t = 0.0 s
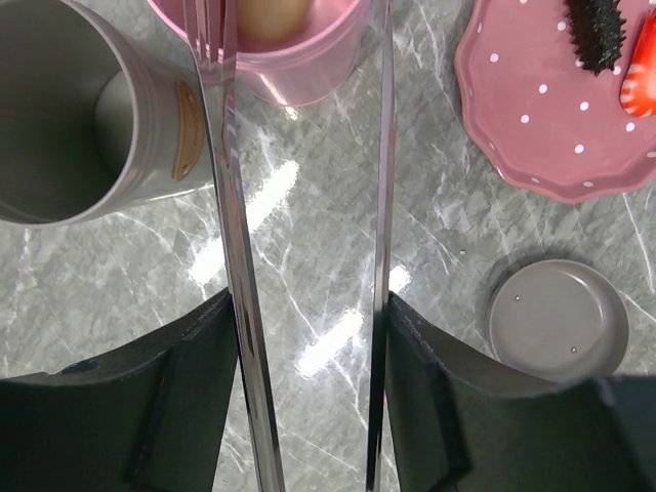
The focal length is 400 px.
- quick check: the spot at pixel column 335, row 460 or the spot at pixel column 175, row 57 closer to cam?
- the spot at pixel column 175, row 57
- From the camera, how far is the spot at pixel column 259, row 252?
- 34.4 cm
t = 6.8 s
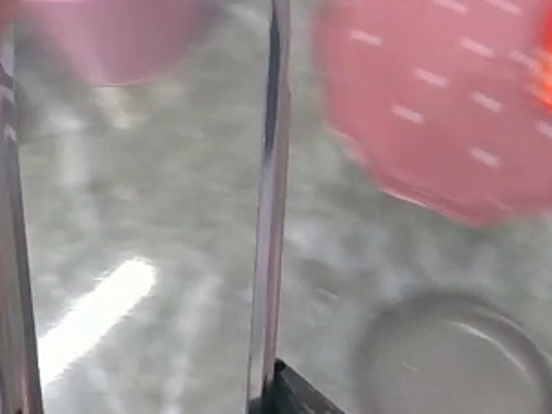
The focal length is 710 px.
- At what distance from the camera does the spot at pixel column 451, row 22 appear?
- 45.1 cm
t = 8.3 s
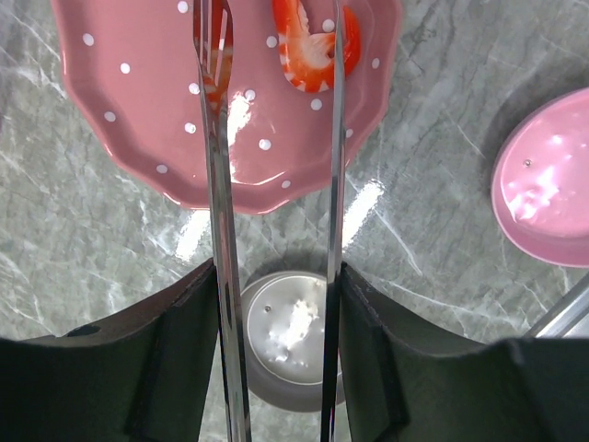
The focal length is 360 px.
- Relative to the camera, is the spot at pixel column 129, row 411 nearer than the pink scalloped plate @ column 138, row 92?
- yes
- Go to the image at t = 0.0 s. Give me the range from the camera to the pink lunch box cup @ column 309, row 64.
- 19.5 cm
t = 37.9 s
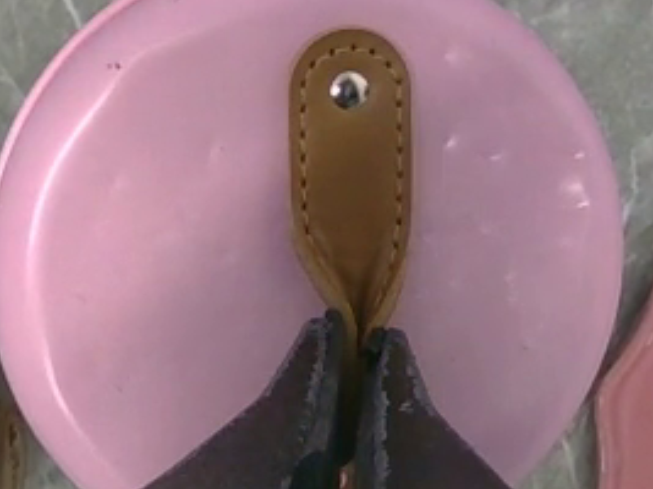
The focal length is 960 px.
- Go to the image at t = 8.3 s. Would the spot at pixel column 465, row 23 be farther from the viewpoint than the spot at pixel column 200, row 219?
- no
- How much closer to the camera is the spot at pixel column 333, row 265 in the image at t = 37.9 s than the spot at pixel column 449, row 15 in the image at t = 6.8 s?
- 30.3 cm
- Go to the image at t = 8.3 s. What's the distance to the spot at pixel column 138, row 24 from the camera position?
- 21.2 cm
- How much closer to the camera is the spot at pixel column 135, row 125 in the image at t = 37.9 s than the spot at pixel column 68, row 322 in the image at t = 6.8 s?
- 27.6 cm
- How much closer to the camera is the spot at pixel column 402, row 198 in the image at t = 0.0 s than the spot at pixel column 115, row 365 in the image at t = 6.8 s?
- 8.9 cm
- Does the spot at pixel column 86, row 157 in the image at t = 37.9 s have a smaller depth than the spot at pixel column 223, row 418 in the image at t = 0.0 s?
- no
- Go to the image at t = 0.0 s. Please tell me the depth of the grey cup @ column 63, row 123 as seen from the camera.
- 27.0 cm
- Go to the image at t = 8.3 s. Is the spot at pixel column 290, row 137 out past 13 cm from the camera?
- yes
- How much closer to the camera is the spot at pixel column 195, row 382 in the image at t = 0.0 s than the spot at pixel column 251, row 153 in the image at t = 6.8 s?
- 34.5 cm
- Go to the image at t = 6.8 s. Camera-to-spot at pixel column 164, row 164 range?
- 43.7 cm
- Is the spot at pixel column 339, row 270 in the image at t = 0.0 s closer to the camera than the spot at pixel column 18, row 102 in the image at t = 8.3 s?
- no
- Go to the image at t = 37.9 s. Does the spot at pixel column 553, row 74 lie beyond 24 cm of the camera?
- no
